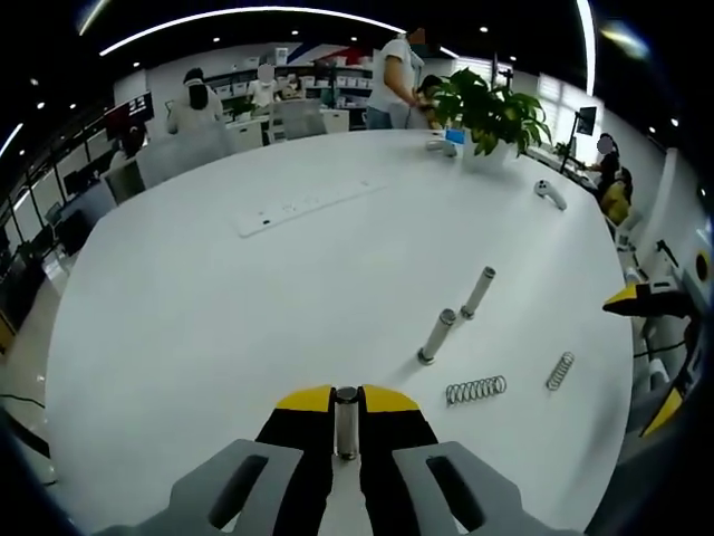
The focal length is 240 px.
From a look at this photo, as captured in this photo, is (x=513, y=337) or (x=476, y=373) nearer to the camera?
(x=476, y=373)

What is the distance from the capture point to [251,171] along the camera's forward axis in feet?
1.778

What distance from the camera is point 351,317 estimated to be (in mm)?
216

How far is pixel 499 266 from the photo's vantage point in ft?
0.899

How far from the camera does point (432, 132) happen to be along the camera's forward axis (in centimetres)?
117.9

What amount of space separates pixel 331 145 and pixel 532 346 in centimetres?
80.2

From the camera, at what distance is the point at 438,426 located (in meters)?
0.142

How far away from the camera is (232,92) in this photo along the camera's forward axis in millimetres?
3513

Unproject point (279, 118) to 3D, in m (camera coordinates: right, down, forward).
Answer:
(-0.712, -1.571, 1.866)

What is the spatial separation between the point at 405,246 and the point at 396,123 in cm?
126.6

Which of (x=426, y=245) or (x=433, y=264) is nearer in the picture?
(x=433, y=264)

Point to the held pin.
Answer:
[347,422]

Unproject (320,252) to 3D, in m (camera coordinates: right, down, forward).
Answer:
(-0.038, -0.031, 0.285)

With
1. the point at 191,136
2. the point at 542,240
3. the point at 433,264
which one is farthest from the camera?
the point at 191,136

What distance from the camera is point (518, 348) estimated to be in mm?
184

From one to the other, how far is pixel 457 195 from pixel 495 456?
0.459 m

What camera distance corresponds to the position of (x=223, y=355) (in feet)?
0.591

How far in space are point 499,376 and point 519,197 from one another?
548mm
